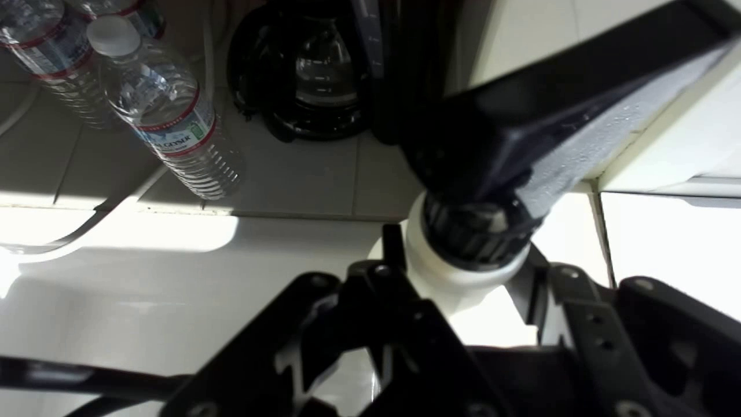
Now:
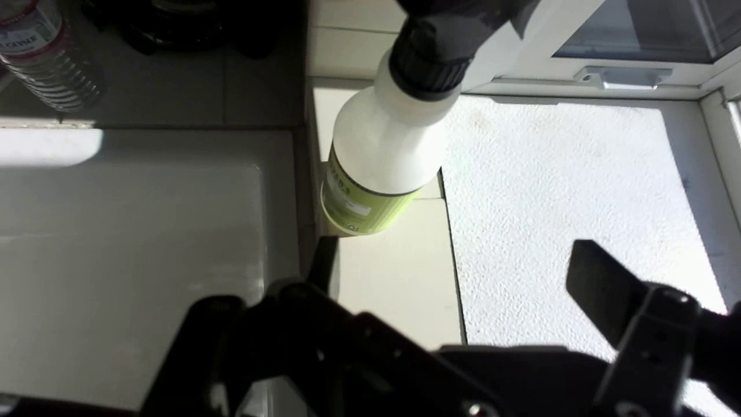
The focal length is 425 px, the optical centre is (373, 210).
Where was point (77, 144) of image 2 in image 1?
[215, 231]
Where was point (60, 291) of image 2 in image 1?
[184, 361]
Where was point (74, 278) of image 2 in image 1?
[198, 349]
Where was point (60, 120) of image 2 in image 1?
[203, 207]
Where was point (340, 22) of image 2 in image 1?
hidden
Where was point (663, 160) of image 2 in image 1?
out of view
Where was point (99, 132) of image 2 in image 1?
[236, 220]
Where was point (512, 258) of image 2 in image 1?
out of view
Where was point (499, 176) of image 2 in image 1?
hidden
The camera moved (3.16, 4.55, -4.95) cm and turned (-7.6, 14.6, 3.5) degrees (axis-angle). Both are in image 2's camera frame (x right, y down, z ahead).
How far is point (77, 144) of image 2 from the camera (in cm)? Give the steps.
Match in image 1: (215, 231)
Lens distortion: small
Corrected for the turn = (215, 231) rotated by (7.6, -14.6, -3.5) degrees = (75, 188)
Disparity in y = 188 - 144 = 44 px
Pixels from centre = 188 - 210 = -22 px
Depth = (focal length * move down - pixels from centre * move ahead) / disparity = (425 * 4.55 - (-22) * (-4.95)) / 44 = (1933.75 - 108.9) / 44 = 1824.85 / 44 = 41.5 cm
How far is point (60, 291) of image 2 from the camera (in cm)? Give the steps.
Match in image 1: (184, 361)
Lens distortion: small
Corrected for the turn = (184, 361) rotated by (7.6, -14.6, -3.5) degrees = (56, 334)
Disparity in y = 334 - 291 = 43 px
Pixels from centre = 334 - 210 = 124 px
Depth = (focal length * move down - pixels from centre * move ahead) / disparity = (425 * 4.55 - 124 * (-4.95)) / 43 = (1933.75 - (-613.8)) / 43 = 2547.55 / 43 = 59.2 cm
